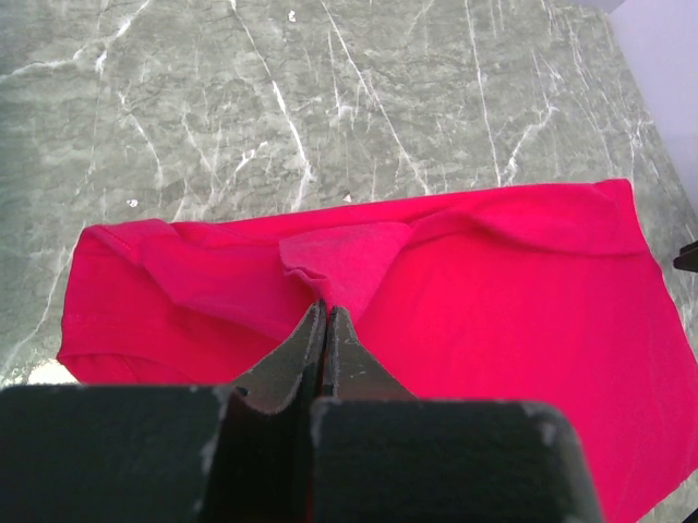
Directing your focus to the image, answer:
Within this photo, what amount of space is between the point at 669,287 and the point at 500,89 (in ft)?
1.153

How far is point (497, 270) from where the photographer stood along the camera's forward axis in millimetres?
441

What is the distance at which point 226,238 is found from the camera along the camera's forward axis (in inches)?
12.52

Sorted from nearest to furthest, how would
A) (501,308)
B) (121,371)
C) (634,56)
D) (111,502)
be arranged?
(111,502)
(121,371)
(501,308)
(634,56)

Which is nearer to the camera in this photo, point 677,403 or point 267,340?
point 267,340

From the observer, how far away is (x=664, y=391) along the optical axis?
1.635 ft

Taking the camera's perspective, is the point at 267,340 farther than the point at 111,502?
Yes

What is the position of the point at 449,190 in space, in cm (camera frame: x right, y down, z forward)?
(10.7, -7.8, 44.8)

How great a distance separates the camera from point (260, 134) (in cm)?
37.1

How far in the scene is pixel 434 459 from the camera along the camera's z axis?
1.20 inches

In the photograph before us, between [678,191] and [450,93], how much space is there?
43.8 cm

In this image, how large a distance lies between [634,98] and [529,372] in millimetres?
536

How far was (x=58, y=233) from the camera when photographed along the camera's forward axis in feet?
0.933

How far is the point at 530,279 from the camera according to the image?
0.458 metres

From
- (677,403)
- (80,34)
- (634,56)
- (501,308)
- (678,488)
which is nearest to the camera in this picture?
(80,34)

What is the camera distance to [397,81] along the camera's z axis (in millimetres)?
461

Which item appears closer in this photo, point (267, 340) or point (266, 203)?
point (267, 340)

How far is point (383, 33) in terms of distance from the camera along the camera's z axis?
47.3cm

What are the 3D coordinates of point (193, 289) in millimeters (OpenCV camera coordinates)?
(-106, 17, 293)

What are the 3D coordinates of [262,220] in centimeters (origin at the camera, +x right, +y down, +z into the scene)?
(-6.8, -3.5, 34.1)

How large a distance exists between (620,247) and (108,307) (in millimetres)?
572

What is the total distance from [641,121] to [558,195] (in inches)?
11.61

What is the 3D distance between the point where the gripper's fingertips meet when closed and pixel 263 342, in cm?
17.6

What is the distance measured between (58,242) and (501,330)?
38.0 centimetres

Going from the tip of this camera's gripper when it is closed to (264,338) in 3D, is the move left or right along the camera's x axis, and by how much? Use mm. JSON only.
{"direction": "left", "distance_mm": 55}

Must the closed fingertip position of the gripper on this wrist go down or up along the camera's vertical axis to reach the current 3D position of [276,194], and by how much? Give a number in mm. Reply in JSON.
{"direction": "up", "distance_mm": 77}

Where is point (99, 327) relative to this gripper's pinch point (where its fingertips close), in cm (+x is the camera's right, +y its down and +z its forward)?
(-15.4, 2.3, 12.4)
